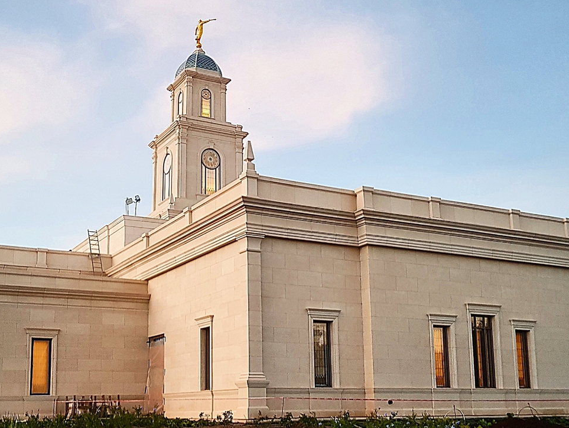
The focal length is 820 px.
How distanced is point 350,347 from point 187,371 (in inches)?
284

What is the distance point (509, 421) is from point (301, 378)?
310 inches

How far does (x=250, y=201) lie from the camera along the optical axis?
101ft

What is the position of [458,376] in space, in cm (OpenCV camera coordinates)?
(722, 676, 3439)

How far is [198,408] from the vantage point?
33.1m

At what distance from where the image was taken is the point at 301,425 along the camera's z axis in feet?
87.7

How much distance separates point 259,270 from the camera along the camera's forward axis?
30698 millimetres

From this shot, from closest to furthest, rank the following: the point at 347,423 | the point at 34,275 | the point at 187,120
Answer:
the point at 347,423
the point at 34,275
the point at 187,120

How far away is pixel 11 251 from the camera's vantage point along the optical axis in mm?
44170

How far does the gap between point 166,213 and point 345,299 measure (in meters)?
20.4

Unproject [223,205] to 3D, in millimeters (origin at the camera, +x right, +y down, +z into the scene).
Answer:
(-2507, -345, 33361)

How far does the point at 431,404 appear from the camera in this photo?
33147 mm

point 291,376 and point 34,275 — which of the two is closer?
point 291,376

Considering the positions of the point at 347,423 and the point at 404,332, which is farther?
the point at 404,332

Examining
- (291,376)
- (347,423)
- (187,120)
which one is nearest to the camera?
(347,423)

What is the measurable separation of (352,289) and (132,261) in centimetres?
1391

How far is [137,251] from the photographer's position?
42017 mm

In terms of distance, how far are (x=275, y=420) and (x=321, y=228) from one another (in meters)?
8.07

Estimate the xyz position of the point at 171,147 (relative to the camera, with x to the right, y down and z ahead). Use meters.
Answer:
(-7.12, -4.19, 51.55)

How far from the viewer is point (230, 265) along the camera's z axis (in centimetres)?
3189

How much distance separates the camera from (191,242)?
35605 mm

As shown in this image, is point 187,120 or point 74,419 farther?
point 187,120

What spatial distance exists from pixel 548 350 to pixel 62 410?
2196 centimetres
